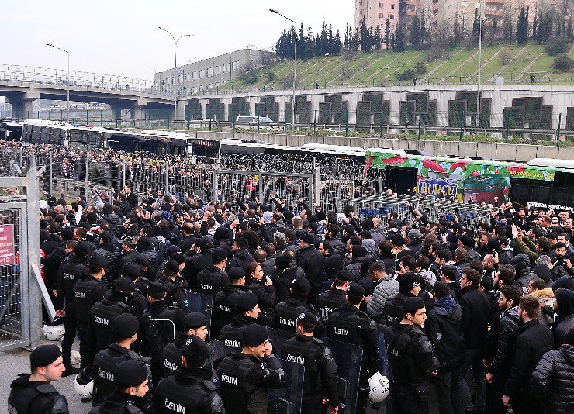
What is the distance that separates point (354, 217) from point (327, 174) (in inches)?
203

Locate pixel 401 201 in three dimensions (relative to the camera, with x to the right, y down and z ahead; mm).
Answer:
(3779, -167, 21193)

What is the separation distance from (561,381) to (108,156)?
26.4 meters

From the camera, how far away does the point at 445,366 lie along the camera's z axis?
24.3 ft

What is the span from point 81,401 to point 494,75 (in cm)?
7197

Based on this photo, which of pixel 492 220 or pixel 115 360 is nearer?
pixel 115 360

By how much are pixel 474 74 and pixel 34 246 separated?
238 ft

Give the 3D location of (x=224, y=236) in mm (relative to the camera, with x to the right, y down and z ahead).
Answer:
(-1178, 553, 12278)

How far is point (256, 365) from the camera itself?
5.51m

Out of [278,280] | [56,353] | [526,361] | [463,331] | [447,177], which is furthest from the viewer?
[447,177]

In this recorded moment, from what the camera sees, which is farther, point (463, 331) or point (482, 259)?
point (482, 259)

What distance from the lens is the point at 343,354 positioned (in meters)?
6.63

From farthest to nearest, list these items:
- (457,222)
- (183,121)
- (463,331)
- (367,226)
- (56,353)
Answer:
1. (183,121)
2. (457,222)
3. (367,226)
4. (463,331)
5. (56,353)

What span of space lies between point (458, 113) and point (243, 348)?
35.8 m

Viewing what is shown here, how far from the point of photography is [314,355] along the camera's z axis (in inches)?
240

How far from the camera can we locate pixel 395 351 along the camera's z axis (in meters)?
6.40

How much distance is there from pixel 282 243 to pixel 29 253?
4.36 m

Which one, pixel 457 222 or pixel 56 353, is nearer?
pixel 56 353

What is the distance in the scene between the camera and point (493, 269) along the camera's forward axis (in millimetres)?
9781

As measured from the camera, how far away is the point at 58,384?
909cm

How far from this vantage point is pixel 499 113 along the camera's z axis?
34.9m

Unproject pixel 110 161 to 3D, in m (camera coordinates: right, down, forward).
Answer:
(-6.91, -1.77, 25.81)

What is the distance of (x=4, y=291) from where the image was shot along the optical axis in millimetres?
9949
